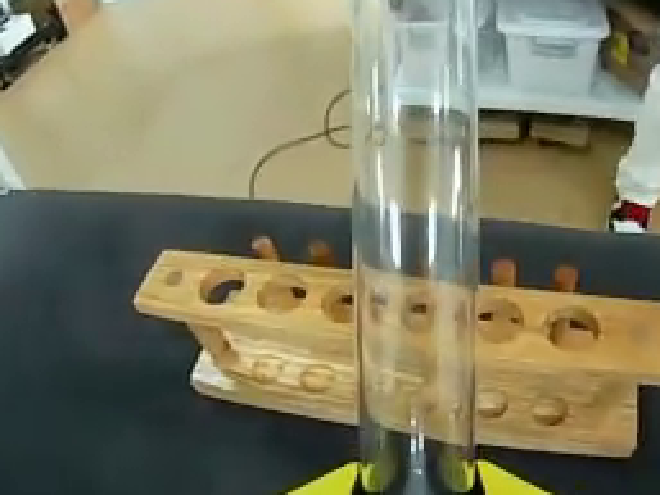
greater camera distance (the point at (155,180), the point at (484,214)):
The point at (155,180)
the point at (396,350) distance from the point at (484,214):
1.4 meters
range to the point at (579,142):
1.5 meters
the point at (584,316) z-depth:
0.2 meters
